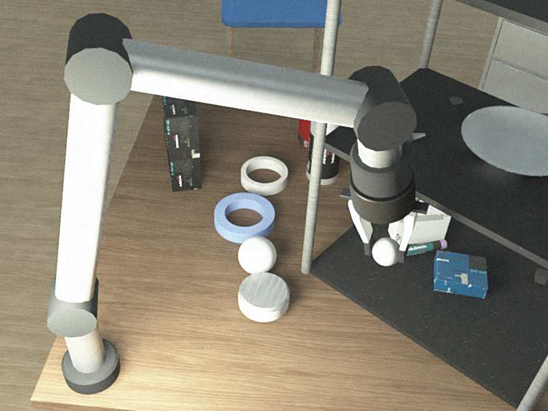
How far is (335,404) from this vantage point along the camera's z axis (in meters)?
0.96

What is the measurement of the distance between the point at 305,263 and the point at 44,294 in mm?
1119

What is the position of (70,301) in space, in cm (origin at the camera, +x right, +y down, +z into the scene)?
(-26.4, 12.4, 83.5)

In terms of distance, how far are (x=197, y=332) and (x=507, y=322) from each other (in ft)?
1.68

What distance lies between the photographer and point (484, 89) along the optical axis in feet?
8.30

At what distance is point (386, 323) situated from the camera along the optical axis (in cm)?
107.6

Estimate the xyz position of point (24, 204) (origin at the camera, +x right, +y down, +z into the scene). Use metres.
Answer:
(-0.862, -0.005, 2.230)

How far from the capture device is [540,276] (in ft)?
3.70

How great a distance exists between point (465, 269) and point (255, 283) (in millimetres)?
366

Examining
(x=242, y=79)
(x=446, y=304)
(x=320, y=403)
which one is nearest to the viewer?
(x=242, y=79)

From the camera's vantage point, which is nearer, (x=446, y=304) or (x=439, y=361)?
(x=439, y=361)

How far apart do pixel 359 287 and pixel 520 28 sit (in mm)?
1598

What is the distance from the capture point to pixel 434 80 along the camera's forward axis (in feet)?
3.56

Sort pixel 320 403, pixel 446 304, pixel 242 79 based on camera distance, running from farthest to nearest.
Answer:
pixel 446 304
pixel 320 403
pixel 242 79

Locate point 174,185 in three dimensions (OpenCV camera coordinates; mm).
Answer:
(-199, -40, 1282)

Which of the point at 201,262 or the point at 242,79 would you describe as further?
the point at 201,262

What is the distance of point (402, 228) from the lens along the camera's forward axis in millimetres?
1164

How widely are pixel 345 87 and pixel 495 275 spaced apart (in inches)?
24.94

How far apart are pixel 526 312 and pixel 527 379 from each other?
0.438ft

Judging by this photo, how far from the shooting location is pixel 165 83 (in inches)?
24.74

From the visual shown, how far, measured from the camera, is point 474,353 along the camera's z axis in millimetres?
1026

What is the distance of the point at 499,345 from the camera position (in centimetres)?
103.9
